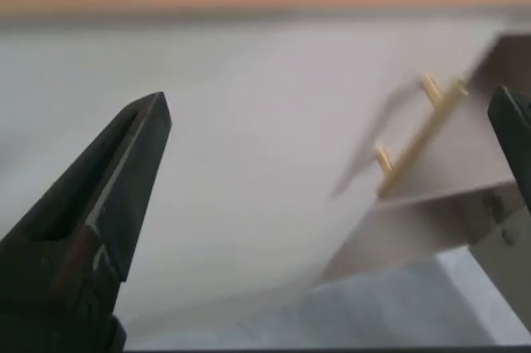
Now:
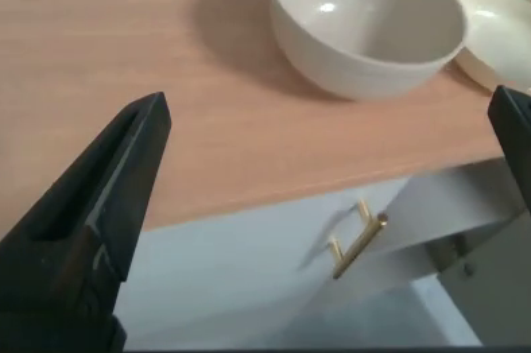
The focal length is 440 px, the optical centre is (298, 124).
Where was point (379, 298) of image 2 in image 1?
[402, 274]
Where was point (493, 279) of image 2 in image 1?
out of view
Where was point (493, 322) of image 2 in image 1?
out of view
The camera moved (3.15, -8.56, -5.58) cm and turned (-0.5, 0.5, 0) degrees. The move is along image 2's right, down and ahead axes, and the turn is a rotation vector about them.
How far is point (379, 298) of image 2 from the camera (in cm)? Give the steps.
Match in image 1: (402, 274)
Lens distortion: small
With the camera's turn undone = (402, 274) rotated by (0.5, -0.5, 0) degrees = (398, 269)
Shift in y = 269 - 298 = -29 px
Pixels from centre = 269 - 124 = 145 px
Depth = (focal length * move down - pixels from centre * move ahead) / shift = (440 * (-8.56) - 145 * (-5.58)) / (-29) = (-3766.4 - (-809.1)) / (-29) = -2957.3 / (-29) = 102.0 cm
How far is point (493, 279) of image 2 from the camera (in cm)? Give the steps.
Match in image 1: out of view, so can't triangulate
Depth ~ 80.0 cm
